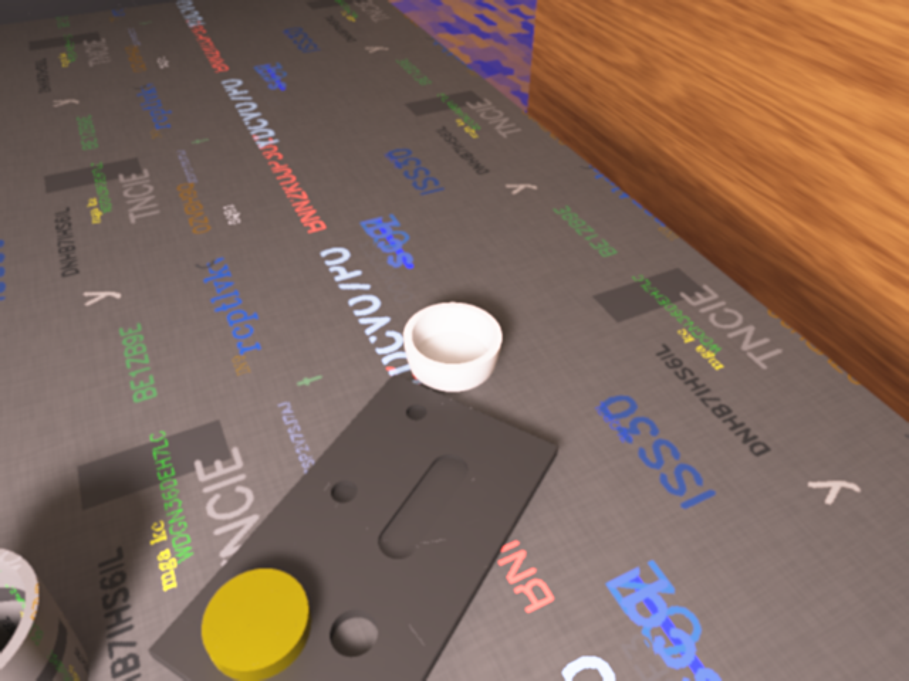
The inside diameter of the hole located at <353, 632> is 2.0 cm.
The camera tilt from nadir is 46°.
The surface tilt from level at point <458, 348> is 0°.
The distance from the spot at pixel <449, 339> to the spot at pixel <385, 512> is 12.9 cm.
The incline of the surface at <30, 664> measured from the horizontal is 87°.
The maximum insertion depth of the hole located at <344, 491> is 0.4 cm.
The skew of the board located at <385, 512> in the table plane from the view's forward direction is 29°.
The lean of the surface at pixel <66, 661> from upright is 4°.
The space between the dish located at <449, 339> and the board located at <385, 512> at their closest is 0.6 cm.
